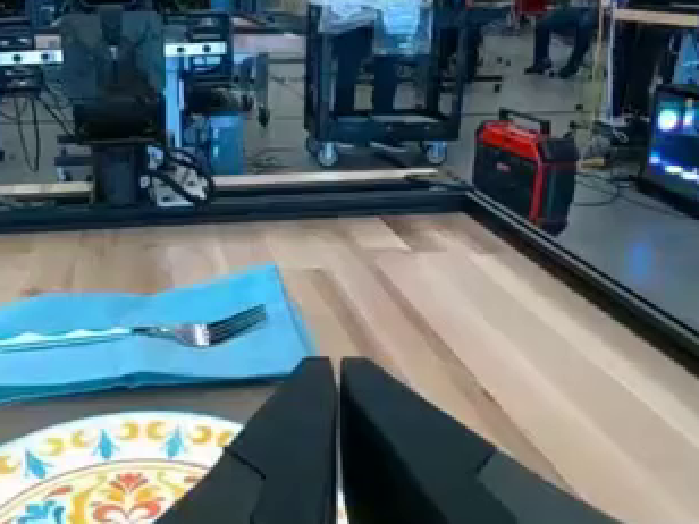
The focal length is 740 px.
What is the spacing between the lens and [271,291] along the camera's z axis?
0.527 m

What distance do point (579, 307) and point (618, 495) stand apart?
23.3 cm

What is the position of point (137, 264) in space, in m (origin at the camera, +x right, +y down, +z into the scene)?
(-0.191, 0.002, 0.635)

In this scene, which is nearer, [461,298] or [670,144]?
[461,298]

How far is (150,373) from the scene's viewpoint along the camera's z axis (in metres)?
0.438

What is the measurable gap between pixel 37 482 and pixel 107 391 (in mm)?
104

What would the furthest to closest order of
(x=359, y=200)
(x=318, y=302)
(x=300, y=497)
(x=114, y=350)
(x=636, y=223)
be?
(x=636, y=223) → (x=359, y=200) → (x=318, y=302) → (x=114, y=350) → (x=300, y=497)

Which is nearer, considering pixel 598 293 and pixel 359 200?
pixel 598 293

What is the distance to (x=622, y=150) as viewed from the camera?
4282mm

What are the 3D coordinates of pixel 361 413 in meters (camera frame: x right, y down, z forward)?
(0.001, 0.017, 0.084)

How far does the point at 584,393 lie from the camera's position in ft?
1.550

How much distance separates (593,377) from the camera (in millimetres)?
492

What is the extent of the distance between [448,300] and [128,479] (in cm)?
32.1

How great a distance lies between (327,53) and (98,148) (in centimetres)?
313.3

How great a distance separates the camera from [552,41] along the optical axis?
15.751 ft

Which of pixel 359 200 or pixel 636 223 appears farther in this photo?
pixel 636 223

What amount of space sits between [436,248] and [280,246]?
14.9 centimetres

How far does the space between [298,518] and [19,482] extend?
0.322 m

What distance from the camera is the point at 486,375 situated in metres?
0.486

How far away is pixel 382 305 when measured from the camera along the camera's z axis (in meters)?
0.580

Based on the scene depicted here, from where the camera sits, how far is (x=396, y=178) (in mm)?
884

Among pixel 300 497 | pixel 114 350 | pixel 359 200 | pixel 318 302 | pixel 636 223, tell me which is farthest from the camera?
pixel 636 223

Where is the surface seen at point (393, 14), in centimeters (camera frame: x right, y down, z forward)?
(20.2, -121.2, 364.6)
